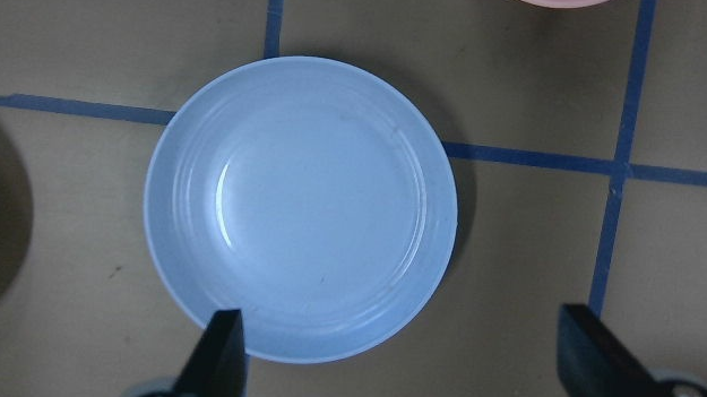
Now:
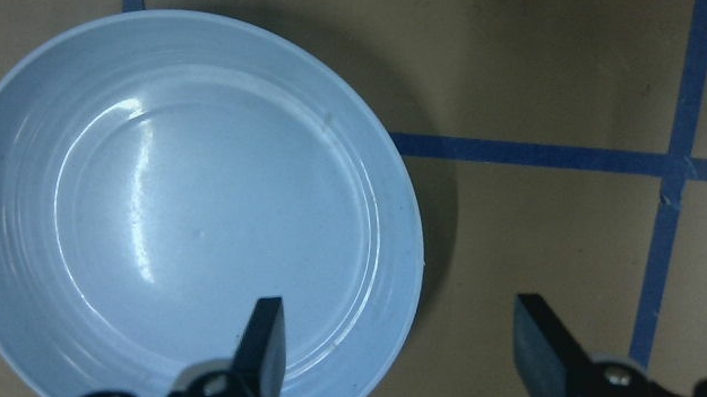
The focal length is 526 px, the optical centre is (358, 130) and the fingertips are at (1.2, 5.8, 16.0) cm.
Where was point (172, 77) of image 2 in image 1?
[295, 97]
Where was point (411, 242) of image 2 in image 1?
[448, 213]
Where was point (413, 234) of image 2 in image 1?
[450, 208]
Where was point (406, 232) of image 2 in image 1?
[445, 206]
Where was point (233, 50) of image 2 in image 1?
[340, 82]
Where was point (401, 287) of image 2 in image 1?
[439, 244]
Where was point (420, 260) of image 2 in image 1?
[454, 225]
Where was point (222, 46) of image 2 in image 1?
[332, 80]
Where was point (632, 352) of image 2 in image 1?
[591, 299]
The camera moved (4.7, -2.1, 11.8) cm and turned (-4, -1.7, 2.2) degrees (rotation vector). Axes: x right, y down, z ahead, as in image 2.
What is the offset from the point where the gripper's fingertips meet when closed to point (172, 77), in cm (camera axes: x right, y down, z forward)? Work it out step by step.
In image 1: (295, 97)
Lens distortion: small
Corrected for the turn = (295, 97) rotated by (4, 1.7, -2.2) degrees = (308, 62)
Disparity in x = 308 - 172 = 136 px
Pixels from centre = 308 - 358 = -50 px
Depth = (focal length * move right - pixels from centre * move ahead) / disparity = (526 * 4.7 - (-50) * 11.8) / 136 = (2472.2 - (-590)) / 136 = 3062.2 / 136 = 22.5 cm
Right of the camera = (x - centre x) * depth / focal length = (172 - 358) * 22.5 / 526 = -8.0 cm
Down from the camera = (y - centre y) * depth / focal length = (77 - 130) * 22.5 / 526 = -2.3 cm
Offset = (right, down, depth) - fingertips = (-8.0, -2.3, 22.5) - (1.2, 5.8, 16.0) = (-9.2, -8.1, 6.5) cm
Between the fingers? no
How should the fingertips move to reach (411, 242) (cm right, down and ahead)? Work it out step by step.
In image 1: (448, 213)
Lens distortion: small
Corrected for the turn = (448, 213) rotated by (4, 1.7, -2.2) degrees = (466, 172)
Disparity in y = 172 - 242 = -70 px
Pixels from centre = 172 - 130 = 42 px
Depth = (focal length * move down - pixels from centre * move ahead) / disparity = (526 * (-2.1) - 42 * 11.8) / (-70) = (-1104.6 - 495.6) / (-70) = -1600.2 / (-70) = 22.9 cm
Right of the camera = (x - centre x) * depth / focal length = (411 - 358) * 22.9 / 526 = 2.3 cm
Down from the camera = (y - centre y) * depth / focal length = (242 - 130) * 22.9 / 526 = 4.9 cm
Offset = (right, down, depth) - fingertips = (2.3, 4.9, 22.9) - (1.2, 5.8, 16.0) = (1.1, -0.9, 6.9) cm
Between the fingers? no
